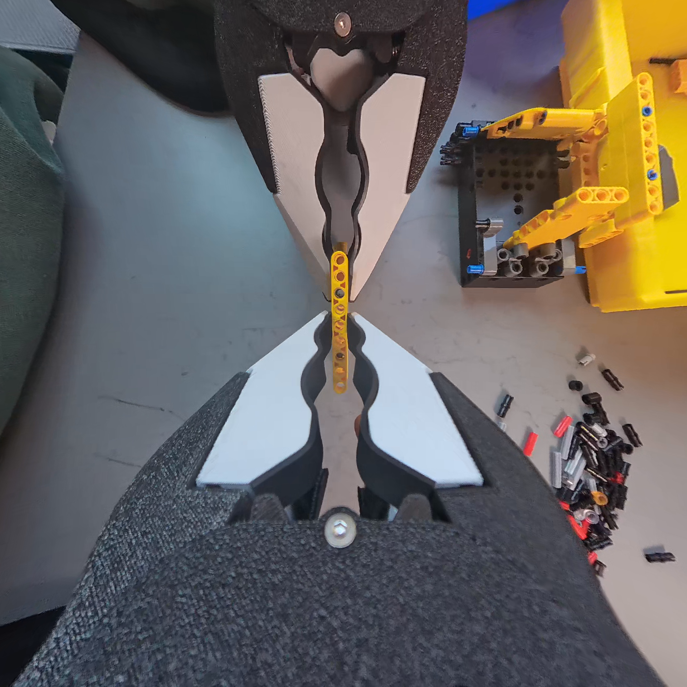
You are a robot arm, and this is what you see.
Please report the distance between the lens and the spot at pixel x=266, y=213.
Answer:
Approximately 20.1 cm.
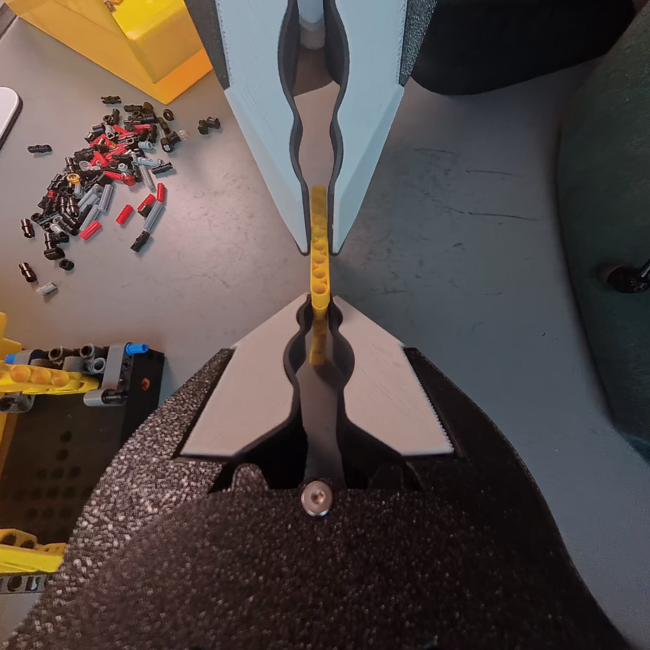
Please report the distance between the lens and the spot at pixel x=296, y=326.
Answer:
Approximately 10.8 cm.
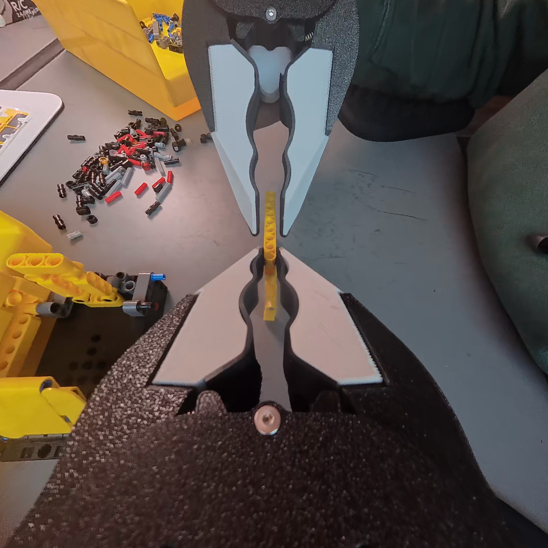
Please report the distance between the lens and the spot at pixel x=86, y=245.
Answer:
Approximately 20.3 cm.
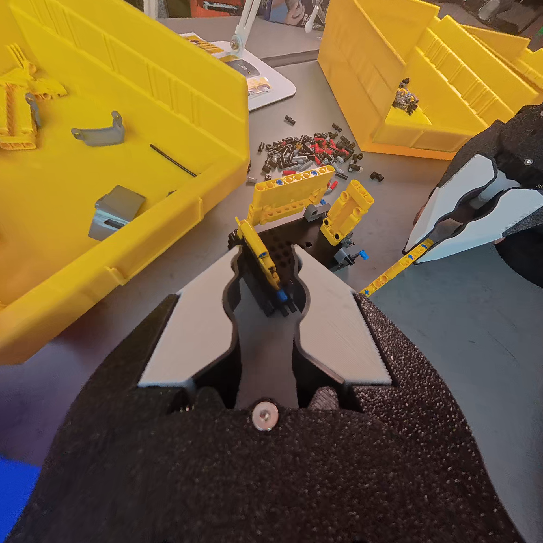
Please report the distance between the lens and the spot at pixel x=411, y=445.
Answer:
Approximately 4.8 cm.
